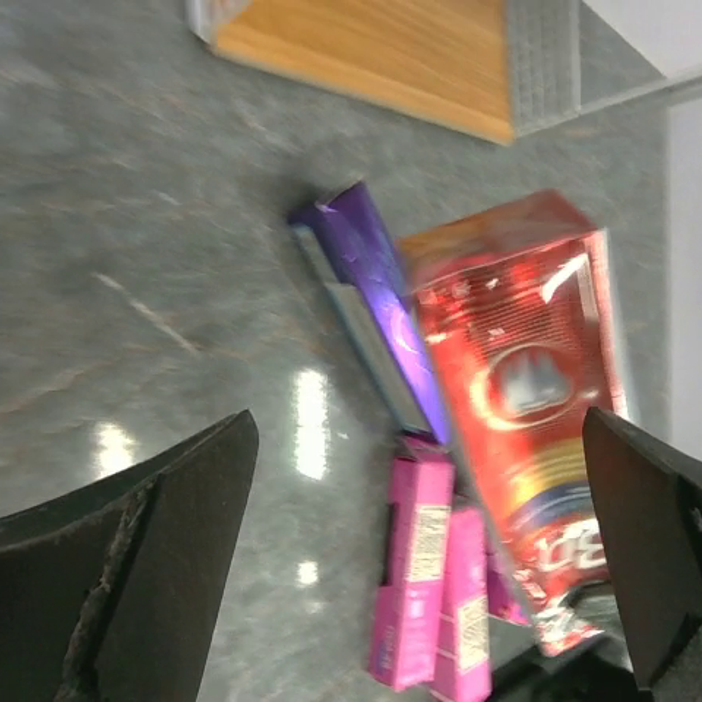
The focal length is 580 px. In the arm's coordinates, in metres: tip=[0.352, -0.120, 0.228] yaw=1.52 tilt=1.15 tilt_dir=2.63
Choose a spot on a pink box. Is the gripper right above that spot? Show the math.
Pink box: pixel (402, 661)
Where the gripper would land: (134, 410)
Error right in the image ≈ 0.175 m
Error up in the image ≈ -0.178 m
Image right, in the arm's axes = (cos(yaw), sin(yaw)) = (cos(1.52), sin(1.52)) = (0.051, 0.999)
Image up, in the arm's axes = (-sin(yaw), cos(yaw)) = (-0.999, 0.051)
Move = error right * image right + error up * image up = 0.175 * (0.051, 0.999) + (-0.178) * (-0.999, 0.051) = (0.187, 0.166) m
Target = tip + move = (0.352, -0.120) + (0.187, 0.166) = (0.539, 0.046) m
Length of the move = sqrt(0.187^2 + 0.166^2) = 0.250 m
Lined up (within 0.02 m)? 0.250 >= 0.02, so no
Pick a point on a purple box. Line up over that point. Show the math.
Purple box: pixel (366, 285)
Where the gripper would land: (134, 410)
Error right in the image ≈ 0.119 m
Error up in the image ≈ 0.076 m
Image right, in the arm's axes = (cos(yaw), sin(yaw)) = (cos(1.52), sin(1.52)) = (0.051, 0.999)
Image up, in the arm's axes = (-sin(yaw), cos(yaw)) = (-0.999, 0.051)
Move = error right * image right + error up * image up = 0.119 * (0.051, 0.999) + 0.076 * (-0.999, 0.051) = (-0.070, 0.123) m
Target = tip + move = (0.352, -0.120) + (-0.070, 0.123) = (0.282, 0.003) m
Length of the move = sqrt((-0.070)^2 + 0.123^2) = 0.142 m
Lined up already (within 0.02 m)? 0.142 >= 0.02, so no
